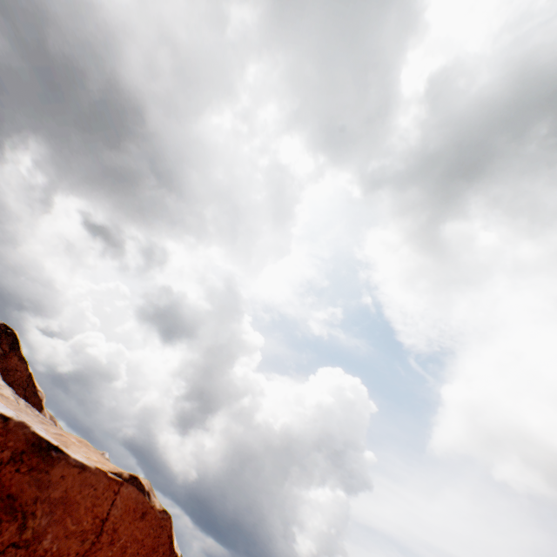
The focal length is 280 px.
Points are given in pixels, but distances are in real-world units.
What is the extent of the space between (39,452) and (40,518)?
2396mm

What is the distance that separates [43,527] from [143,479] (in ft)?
17.4

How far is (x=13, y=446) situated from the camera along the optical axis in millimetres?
9797

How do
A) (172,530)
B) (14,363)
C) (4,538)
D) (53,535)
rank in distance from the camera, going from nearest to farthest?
(4,538) < (53,535) < (172,530) < (14,363)

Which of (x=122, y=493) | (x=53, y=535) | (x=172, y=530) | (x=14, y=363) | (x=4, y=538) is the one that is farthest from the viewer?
(x=14, y=363)

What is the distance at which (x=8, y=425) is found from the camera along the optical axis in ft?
32.7

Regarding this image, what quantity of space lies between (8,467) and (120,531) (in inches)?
243

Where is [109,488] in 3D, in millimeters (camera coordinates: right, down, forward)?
(-7422, 9215, 12211)

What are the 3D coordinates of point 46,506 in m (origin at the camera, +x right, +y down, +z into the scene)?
(-8.55, 8.42, 10.27)

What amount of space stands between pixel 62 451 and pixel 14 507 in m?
1.85

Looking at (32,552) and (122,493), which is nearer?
(32,552)

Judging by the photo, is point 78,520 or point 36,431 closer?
point 36,431

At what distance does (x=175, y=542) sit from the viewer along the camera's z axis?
16375mm

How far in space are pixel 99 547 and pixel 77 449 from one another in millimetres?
4230

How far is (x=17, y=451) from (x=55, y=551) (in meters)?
4.49

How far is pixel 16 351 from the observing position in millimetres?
45656

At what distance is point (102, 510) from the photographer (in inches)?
472

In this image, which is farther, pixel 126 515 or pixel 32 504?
pixel 126 515

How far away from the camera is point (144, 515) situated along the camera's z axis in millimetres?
13945

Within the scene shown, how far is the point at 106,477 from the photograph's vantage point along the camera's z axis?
480 inches

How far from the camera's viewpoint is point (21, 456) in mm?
9875

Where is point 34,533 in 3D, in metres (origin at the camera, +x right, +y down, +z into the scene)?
(-8.87, 9.28, 10.12)

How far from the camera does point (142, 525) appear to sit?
13.8m
